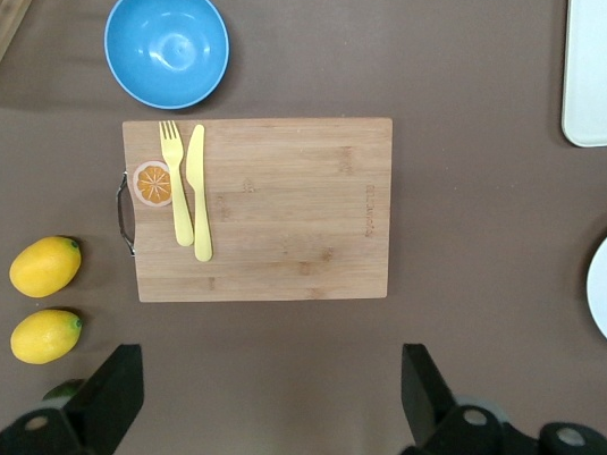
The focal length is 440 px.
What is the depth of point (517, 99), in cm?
54.9
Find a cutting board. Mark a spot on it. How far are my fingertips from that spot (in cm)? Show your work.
Where the fingertips would meet: at (273, 353), depth ~ 16.4 cm
Cutting board: at (298, 187), depth ~ 55.2 cm
Forward = object depth - fingertip depth = 55.2 - 16.4 = 38.8 cm
Right of the fingertips ~ 0.8 cm
Down from the fingertips ~ -6.2 cm
Total distance = sqrt(forward**2 + right**2 + down**2) = sqrt(38.8**2 + 0.8**2 + (-6.2)**2) = 39.3 cm
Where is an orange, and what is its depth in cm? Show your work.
Pixel: (152, 179)
Edges: (152, 161), (152, 205)
Apparent size = 205 - 161 = 44 px
Real size ~ 5.5 cm
Distance from the camera = focal length * real size / apparent size = 440 * 5.5 / 44 = 55.0 cm
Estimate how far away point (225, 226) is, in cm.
56.1
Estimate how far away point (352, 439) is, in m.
0.643
